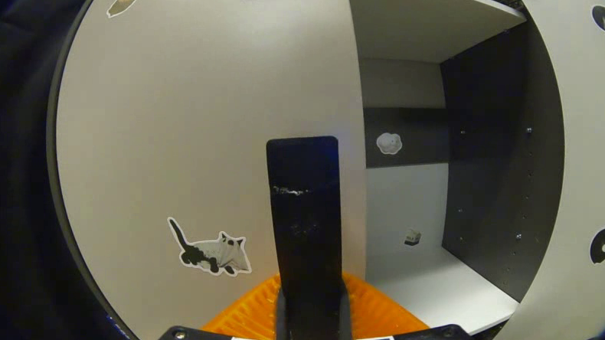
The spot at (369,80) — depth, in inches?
15.0 in
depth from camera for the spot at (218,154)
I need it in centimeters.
13.8 cm
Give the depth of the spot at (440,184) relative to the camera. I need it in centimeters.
40.0 cm
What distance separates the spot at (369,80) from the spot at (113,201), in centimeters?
40.4 cm
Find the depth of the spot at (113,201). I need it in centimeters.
14.6 cm
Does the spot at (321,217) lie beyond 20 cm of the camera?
no
